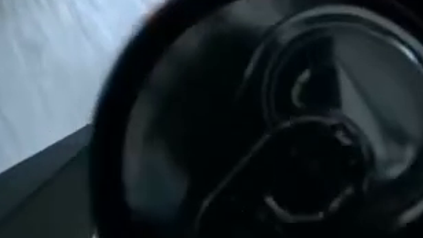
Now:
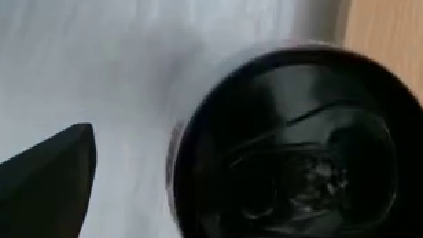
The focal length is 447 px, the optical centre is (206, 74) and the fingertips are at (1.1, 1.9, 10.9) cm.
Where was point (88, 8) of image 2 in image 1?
[51, 79]
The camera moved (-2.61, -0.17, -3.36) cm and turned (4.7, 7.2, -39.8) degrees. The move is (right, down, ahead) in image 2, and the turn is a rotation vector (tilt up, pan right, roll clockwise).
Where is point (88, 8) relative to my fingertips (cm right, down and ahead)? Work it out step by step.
Same point in image 1: (51, 79)
Lens distortion: small
With the camera's turn undone = (51, 79) rotated by (-4.7, -7.2, 39.8) degrees = (13, -10)
Shift in x = 13 - 88 = -75 px
Pixels from centre = 13 - 206 = -193 px
Depth = (focal length * move right - pixels from centre * move ahead) / shift = (447 * (-2.61) - (-193) * (-3.36)) / (-75) = (-1166.67 - 648.48) / (-75) = -1815.15 / (-75) = 24.2 cm
Right of the camera = (x - centre x) * depth / focal length = (88 - 206) * 24.2 / 447 = -6.4 cm
Down from the camera = (y - centre y) * depth / focal length = (8 - 74) * 24.2 / 447 = -3.6 cm
Offset = (right, down, depth) - fingertips = (-6.4, -3.6, 24.2) - (1.1, 1.9, 10.9) = (-7.5, -5.5, 13.3) cm
Would closing now pinch that exact spot? no
